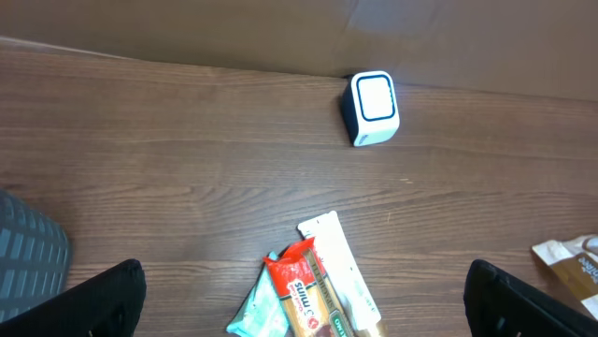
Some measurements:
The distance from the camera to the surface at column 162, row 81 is 58.3cm.
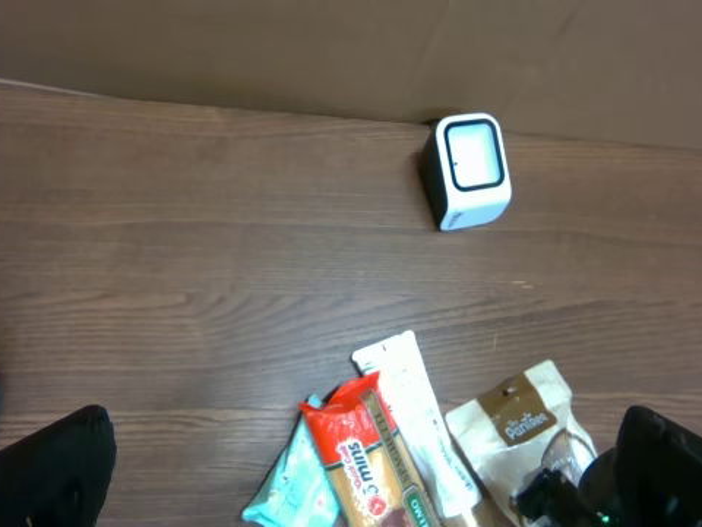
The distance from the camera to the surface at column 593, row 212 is 67.5cm.
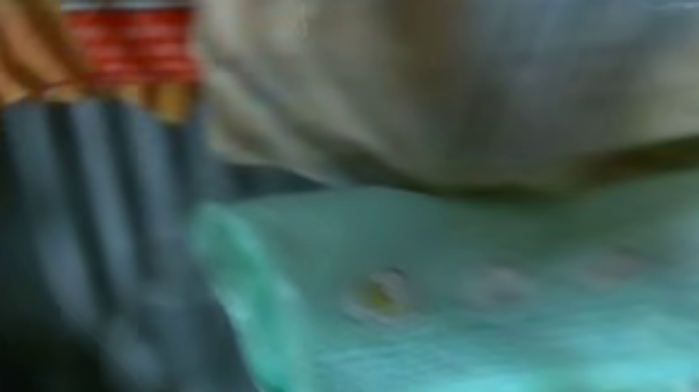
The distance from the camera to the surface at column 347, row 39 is 13.6cm.
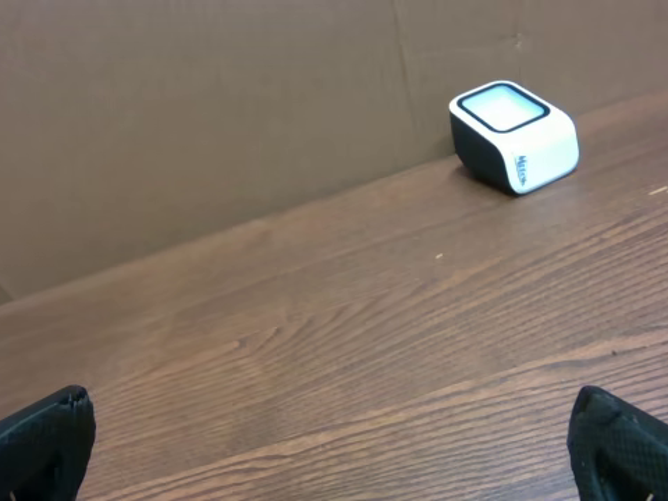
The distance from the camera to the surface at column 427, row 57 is 56.6cm.
